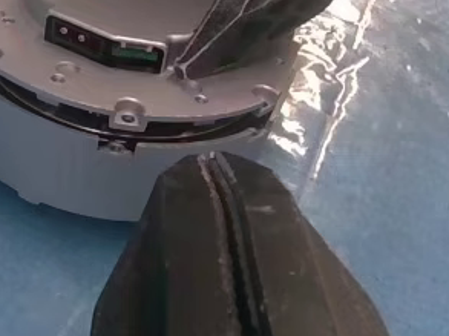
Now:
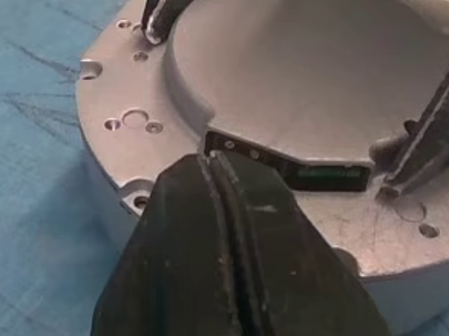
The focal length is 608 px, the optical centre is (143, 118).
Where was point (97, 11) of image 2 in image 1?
out of view
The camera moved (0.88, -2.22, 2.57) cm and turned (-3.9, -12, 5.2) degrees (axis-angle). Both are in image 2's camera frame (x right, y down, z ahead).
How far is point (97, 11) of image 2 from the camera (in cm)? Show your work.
Match in image 1: out of view, so can't triangulate
Depth by eye ~ 21.0 cm
